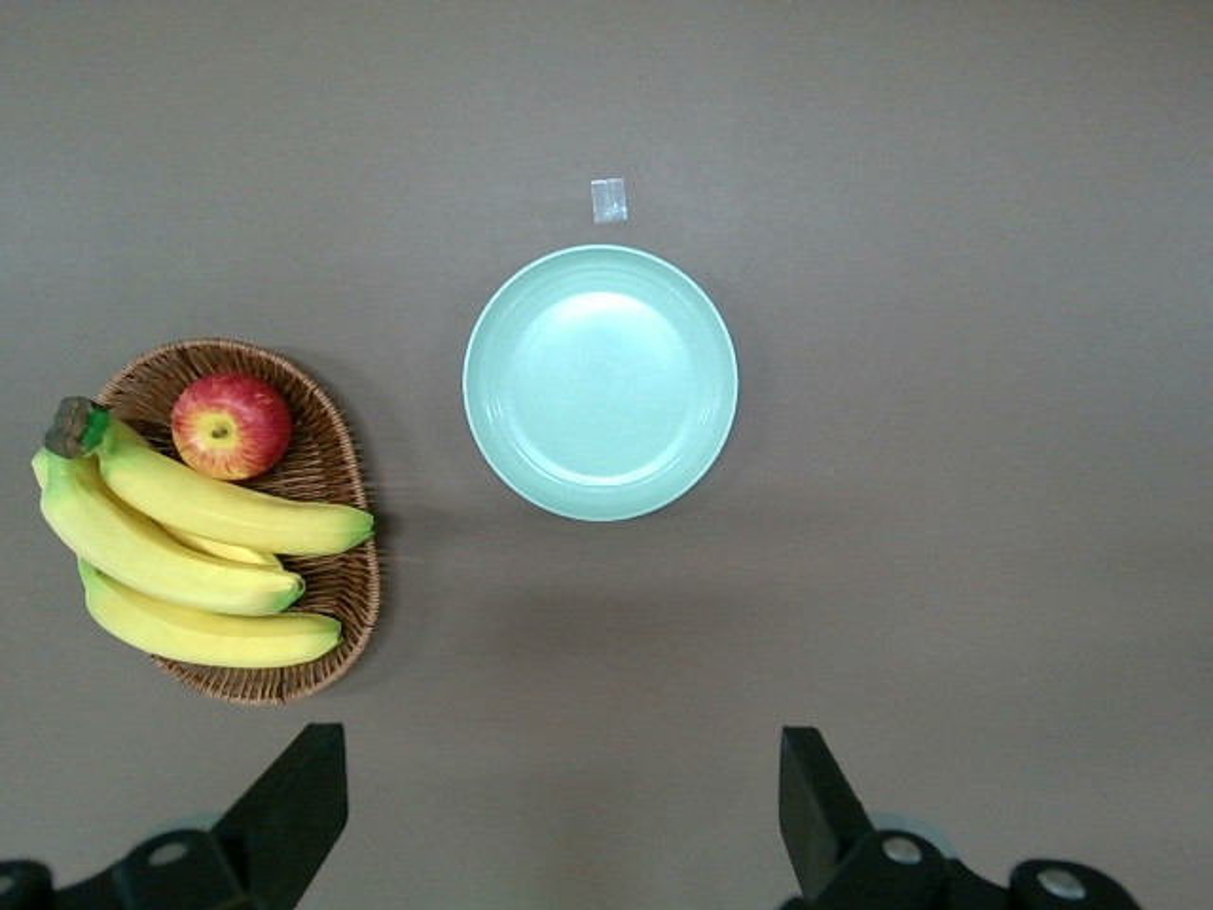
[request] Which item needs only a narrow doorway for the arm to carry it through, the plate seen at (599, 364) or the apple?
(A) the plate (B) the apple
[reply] B
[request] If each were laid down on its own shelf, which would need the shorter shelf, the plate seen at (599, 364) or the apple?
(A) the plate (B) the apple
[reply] B
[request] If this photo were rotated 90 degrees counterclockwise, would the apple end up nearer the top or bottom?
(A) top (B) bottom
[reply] B
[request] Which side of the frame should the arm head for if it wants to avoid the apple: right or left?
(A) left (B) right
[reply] B
